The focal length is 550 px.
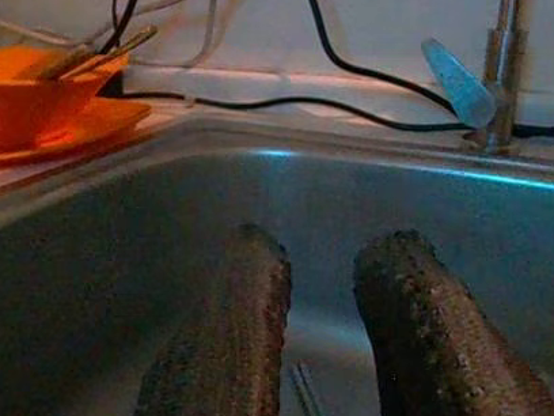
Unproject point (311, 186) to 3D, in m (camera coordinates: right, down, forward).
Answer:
(0.028, -0.017, 0.433)

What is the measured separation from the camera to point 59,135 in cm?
44.1

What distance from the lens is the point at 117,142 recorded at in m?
0.448

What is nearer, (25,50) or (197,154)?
(197,154)

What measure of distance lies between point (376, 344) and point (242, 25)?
49.0 cm

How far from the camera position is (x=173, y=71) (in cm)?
58.0

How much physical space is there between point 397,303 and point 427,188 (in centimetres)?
32.8

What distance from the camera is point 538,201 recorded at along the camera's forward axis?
1.179ft

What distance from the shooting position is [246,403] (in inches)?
2.40

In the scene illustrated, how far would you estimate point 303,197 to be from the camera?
0.437m

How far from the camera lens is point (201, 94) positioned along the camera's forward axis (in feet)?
1.861

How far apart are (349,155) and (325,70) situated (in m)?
0.128

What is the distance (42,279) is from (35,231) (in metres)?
0.030

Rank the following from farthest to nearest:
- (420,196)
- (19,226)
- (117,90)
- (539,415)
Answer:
(117,90) > (420,196) > (19,226) > (539,415)

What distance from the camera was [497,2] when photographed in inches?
16.50

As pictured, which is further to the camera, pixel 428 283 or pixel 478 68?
pixel 478 68

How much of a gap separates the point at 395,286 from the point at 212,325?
0.028 m

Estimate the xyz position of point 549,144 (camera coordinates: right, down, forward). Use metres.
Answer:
(0.213, -0.049, 0.415)

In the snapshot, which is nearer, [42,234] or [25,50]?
[42,234]

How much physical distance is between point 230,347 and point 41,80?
0.377m

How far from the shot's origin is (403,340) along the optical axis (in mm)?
75

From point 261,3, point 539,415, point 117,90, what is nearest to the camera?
point 539,415

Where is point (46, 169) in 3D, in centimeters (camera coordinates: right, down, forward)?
(-16.8, -2.8, 39.8)
